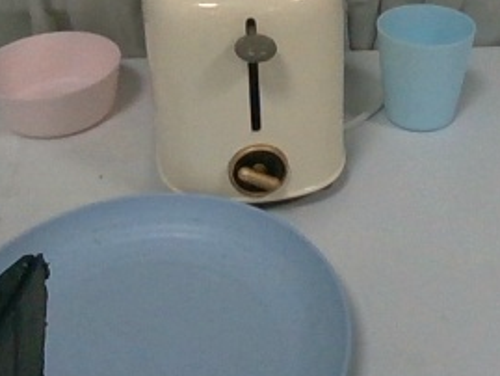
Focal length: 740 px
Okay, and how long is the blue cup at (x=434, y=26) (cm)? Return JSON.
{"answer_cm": 10.5}
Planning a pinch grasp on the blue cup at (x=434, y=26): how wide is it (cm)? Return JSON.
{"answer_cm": 6.4}
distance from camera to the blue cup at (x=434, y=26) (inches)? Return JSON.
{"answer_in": 24.0}
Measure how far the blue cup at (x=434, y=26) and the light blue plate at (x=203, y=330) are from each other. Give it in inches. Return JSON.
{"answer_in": 12.6}
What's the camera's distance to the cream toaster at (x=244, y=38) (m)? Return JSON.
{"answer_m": 0.430}
